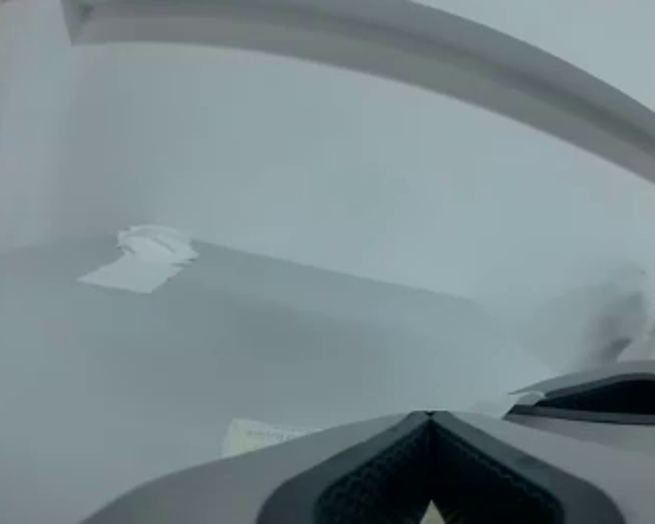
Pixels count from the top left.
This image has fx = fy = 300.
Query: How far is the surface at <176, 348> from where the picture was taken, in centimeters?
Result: 36.7 cm
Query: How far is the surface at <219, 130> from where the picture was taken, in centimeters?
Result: 86.0 cm
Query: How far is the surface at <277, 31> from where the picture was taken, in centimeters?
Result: 79.3 cm
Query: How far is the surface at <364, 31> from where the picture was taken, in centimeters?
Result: 75.3 cm
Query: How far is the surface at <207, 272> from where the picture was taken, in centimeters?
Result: 64.5 cm
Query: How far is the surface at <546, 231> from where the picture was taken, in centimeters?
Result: 75.0 cm
